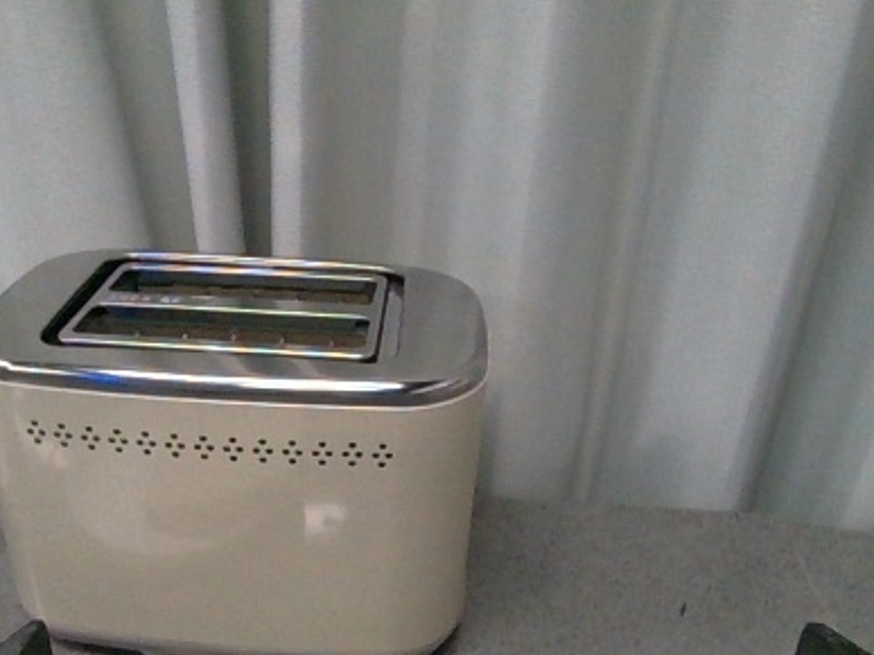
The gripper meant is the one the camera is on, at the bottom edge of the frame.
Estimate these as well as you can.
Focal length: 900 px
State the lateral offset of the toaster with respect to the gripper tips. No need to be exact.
The TCP must translate sideways to align with the toaster, by 0.05 m left.

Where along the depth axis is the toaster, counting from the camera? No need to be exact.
The camera is separated from the toaster by 0.40 m.

